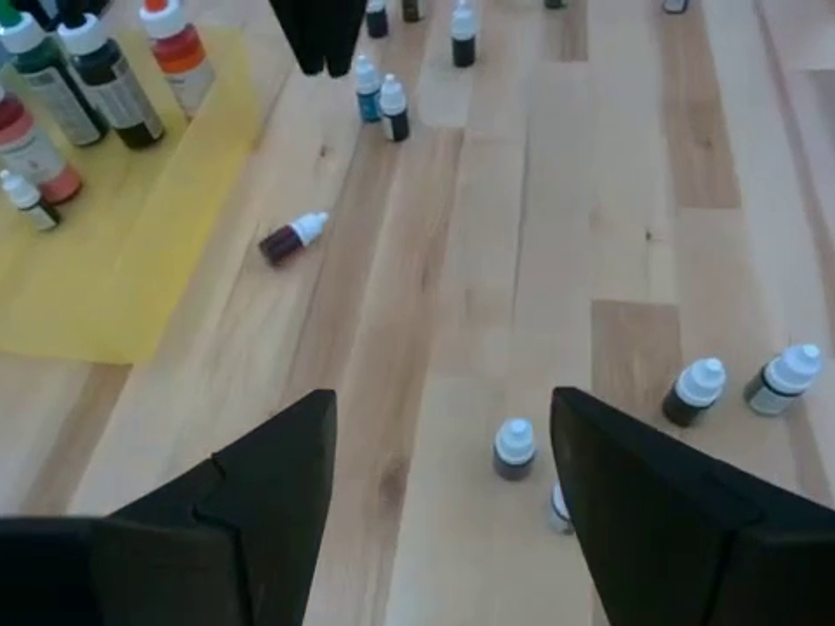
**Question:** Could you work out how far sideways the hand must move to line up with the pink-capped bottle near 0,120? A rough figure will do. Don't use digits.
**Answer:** Twenty-seven centimetres left.

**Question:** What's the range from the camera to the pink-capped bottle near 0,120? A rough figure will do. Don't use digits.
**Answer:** Thirty-seven centimetres.

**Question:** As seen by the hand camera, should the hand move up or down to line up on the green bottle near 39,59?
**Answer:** Up.

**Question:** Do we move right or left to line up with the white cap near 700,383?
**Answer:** Right.

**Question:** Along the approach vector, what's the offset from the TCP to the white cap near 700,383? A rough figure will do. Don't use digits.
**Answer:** Thirteen centimetres.

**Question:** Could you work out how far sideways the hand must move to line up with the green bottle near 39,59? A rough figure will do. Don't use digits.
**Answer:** Twenty-seven centimetres left.

